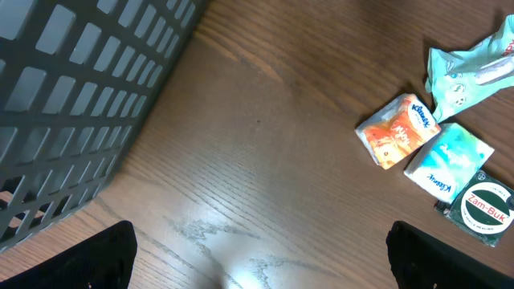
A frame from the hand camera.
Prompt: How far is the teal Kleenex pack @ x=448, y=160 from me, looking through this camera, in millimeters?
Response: Its depth is about 273 millimeters.

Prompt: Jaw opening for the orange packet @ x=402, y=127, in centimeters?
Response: About 7.4 centimeters, judging by the image.

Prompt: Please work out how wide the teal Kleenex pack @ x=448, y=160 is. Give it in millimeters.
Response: Just about 75 millimeters.

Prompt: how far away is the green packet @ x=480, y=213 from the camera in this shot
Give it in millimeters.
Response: 277 millimeters.

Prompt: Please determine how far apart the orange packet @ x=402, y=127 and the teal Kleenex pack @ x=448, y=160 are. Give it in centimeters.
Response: 6.1 centimeters

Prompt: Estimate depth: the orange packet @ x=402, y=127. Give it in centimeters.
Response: The depth is 27.2 centimeters.

